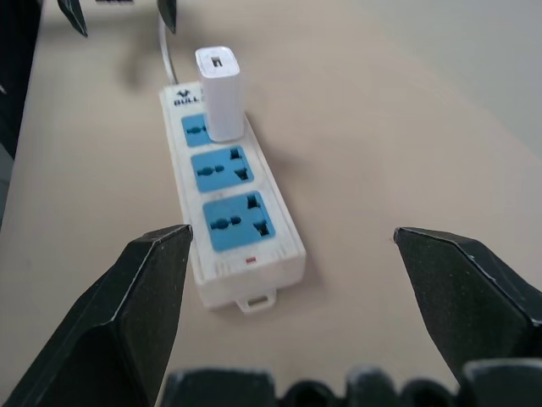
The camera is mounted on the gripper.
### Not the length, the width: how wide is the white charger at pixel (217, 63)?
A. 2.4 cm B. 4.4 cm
A

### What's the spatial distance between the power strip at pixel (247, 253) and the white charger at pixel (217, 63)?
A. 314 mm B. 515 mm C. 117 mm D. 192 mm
C

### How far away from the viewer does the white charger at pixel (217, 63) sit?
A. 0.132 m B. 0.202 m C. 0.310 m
B

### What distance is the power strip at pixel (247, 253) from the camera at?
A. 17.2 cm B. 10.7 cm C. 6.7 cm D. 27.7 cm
A

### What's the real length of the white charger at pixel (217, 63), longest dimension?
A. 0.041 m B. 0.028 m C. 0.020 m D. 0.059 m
D

